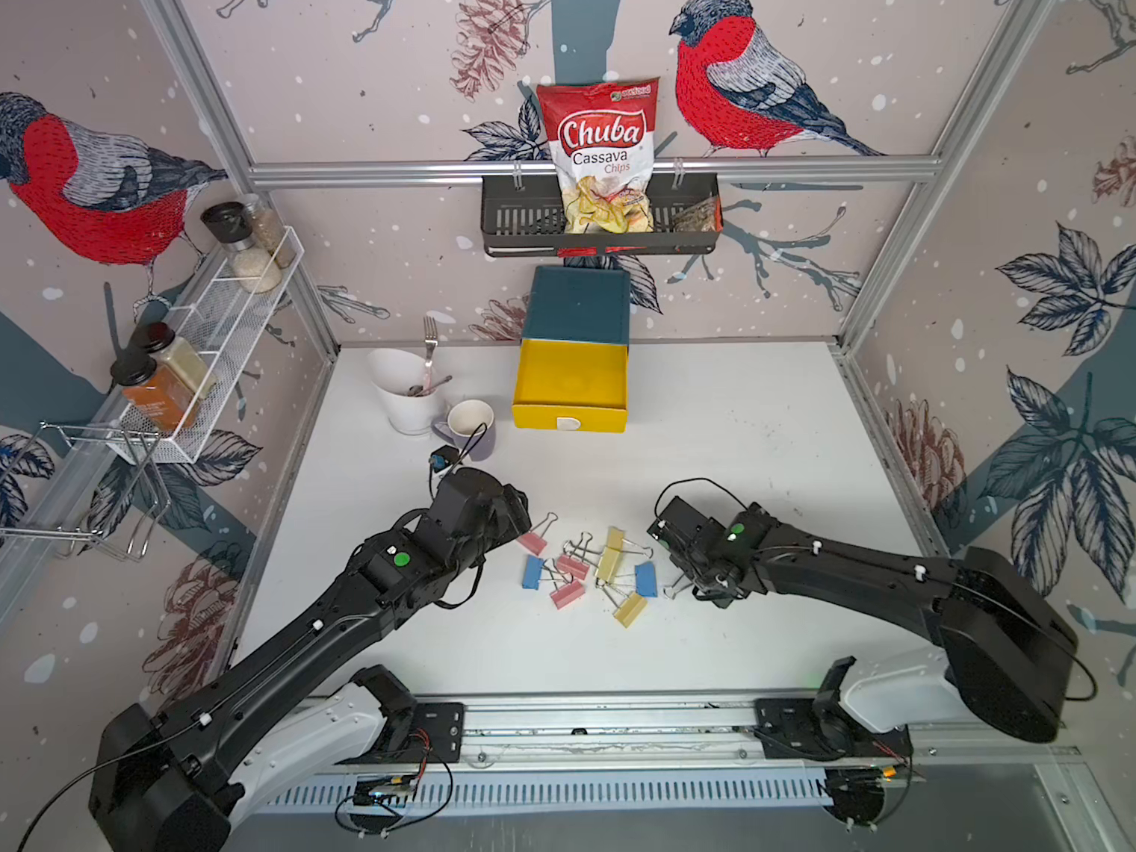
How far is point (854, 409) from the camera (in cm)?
110.9
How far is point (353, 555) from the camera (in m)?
0.54
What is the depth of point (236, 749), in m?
0.42
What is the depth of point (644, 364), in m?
1.20
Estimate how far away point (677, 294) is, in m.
1.21
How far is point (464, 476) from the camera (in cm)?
60.0
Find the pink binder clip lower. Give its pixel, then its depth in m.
(561, 596), 0.862 m
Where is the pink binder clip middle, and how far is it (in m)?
(573, 564), 0.900 m
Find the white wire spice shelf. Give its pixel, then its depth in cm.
(230, 299), 86.5 cm
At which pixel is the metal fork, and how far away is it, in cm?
(430, 327), 104.0 cm
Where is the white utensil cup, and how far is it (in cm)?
(398, 376), 105.3 cm
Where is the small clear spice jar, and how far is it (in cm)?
(270, 235), 86.9 cm
